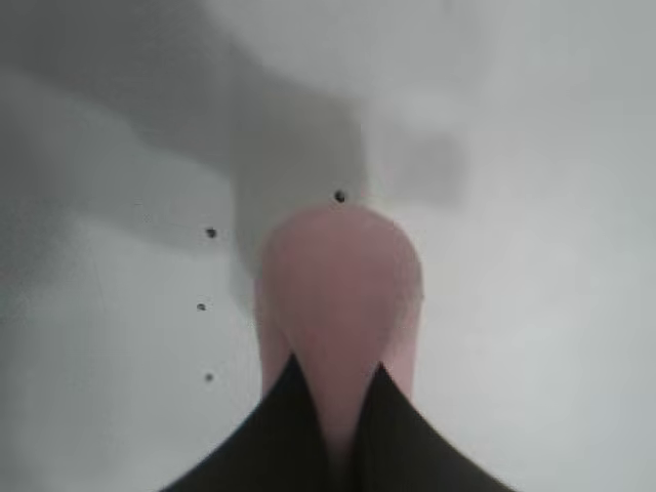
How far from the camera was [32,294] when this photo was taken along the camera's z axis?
20.0 cm

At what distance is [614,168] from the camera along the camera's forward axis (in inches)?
6.76

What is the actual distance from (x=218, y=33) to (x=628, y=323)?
0.556ft

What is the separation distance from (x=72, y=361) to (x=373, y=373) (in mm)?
155

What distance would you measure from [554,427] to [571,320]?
4.4cm

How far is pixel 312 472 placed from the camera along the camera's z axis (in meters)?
0.068

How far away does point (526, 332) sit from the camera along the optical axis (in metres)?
0.189

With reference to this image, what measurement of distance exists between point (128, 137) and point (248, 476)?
143 mm

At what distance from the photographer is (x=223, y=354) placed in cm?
20.0

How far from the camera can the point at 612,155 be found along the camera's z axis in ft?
0.559

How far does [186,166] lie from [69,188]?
0.143 feet

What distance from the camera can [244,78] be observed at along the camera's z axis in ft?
0.564

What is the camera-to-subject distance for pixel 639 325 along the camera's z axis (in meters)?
0.186

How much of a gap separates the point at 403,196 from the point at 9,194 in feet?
0.457

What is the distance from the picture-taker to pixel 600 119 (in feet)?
0.550

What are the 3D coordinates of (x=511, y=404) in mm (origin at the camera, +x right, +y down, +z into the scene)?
(67, 63, 197)

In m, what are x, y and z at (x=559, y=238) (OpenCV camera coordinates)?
(0.077, 0.001, 0.179)

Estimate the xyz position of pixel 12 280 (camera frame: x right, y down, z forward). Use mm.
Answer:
(-119, 17, 199)
